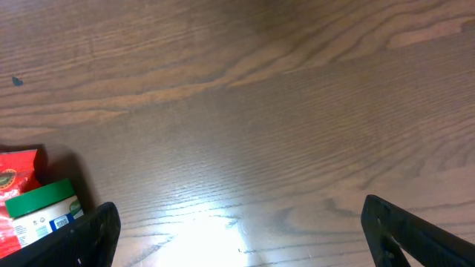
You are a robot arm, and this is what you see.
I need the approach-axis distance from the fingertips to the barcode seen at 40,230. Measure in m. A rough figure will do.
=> 0.13 metres.
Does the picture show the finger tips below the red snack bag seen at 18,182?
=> Yes.
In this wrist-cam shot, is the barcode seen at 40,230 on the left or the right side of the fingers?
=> Left.
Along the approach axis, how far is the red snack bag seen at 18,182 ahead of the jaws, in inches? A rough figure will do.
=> 7 inches.
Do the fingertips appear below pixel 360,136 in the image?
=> Yes.
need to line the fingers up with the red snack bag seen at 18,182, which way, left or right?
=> Left.
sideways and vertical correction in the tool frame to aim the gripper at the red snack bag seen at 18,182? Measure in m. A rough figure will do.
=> 0.28 metres to the left / 0.11 metres down.
